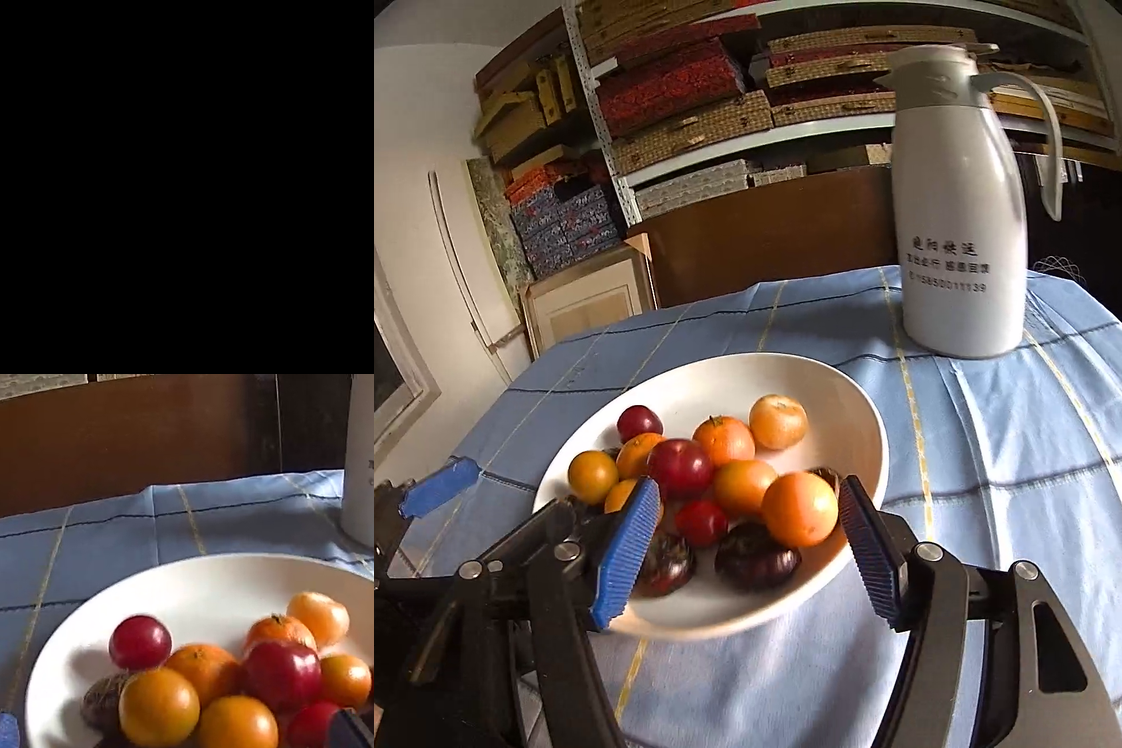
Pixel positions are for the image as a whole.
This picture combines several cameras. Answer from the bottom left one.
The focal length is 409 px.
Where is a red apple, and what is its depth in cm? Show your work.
Pixel: (281, 676)
Endpoints: (280, 640), (284, 708)
Size in the image = sqrt((284 - 280)**2 + (708 - 640)**2) = 68 px
True size ~ 3.4 cm
Distance from the camera = focal length * true size / size in the image = 409 * 3.4 / 68 = 20.4 cm
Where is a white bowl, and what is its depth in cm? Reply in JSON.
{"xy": [71, 672], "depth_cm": 25.0}
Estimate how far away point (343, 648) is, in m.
0.262
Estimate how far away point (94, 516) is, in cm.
49.8
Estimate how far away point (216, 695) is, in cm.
19.8
